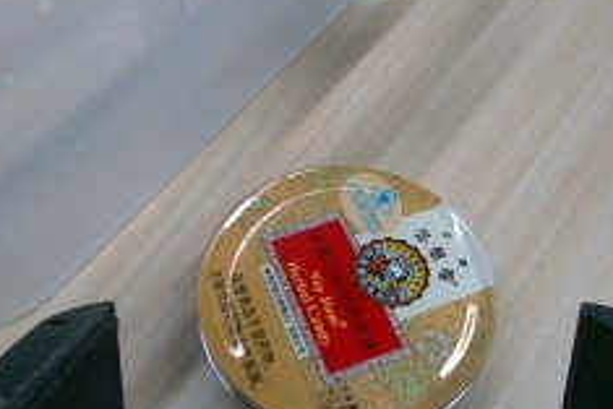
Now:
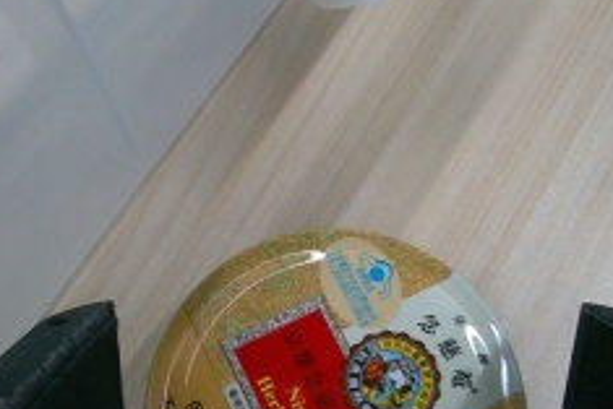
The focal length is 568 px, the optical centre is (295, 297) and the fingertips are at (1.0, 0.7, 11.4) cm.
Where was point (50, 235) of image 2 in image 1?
[127, 178]
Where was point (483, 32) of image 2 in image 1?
[478, 63]
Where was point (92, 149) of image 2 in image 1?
[168, 119]
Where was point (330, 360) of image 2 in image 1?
[345, 254]
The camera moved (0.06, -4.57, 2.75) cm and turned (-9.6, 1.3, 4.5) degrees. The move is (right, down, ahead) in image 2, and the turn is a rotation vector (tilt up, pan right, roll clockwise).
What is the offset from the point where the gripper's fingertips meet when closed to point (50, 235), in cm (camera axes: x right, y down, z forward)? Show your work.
Same point in image 1: (127, 178)
Lens distortion: small
Corrected for the turn = (127, 178) rotated by (9.6, -1.3, -4.5) degrees = (91, 88)
Disparity in y = 88 - 235 = -147 px
Pixels from centre = 88 - 297 = -209 px
Depth = (focal length × move down - pixels from centre × move ahead) / disparity = (568 × (-4.57) - (-209) × 2.75) / (-147) = (-2595.76 - (-574.75)) / (-147) = -2021.01 / (-147) = 13.7 cm
Right of the camera = (x - centre x) × depth / focal length = (50 - 295) × 13.7 / 568 = -5.9 cm
Down from the camera = (y - centre y) × depth / focal length = (235 - 297) × 13.7 / 568 = -1.5 cm
Offset = (right, down, depth) - fingertips = (-5.9, -1.5, 13.7) - (1.0, 0.7, 11.4) = (-6.9, -2.2, 2.3) cm
Between the fingers? no
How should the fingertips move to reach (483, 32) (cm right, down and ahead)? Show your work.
Same point in image 1: (478, 63)
Lens distortion: small
Corrected for the turn = (478, 63) rotated by (9.6, -1.3, -4.5) degrees = (456, -70)
Disparity in y = -70 - 32 = -102 px
Pixels from centre = -70 - 297 = -367 px
Depth = (focal length × move down - pixels from centre × move ahead) / disparity = (568 × (-4.57) - (-367) × 2.75) / (-102) = (-2595.76 - (-1009.25)) / (-102) = -1586.51 / (-102) = 15.6 cm
Right of the camera = (x - centre x) × depth / focal length = (483 - 295) × 15.6 / 568 = 5.2 cm
Down from the camera = (y - centre y) × depth / focal length = (32 - 297) × 15.6 / 568 = -7.3 cm
Offset = (right, down, depth) - fingertips = (5.2, -7.3, 15.6) - (1.0, 0.7, 11.4) = (4.2, -8.0, 4.2) cm
Between the fingers? no
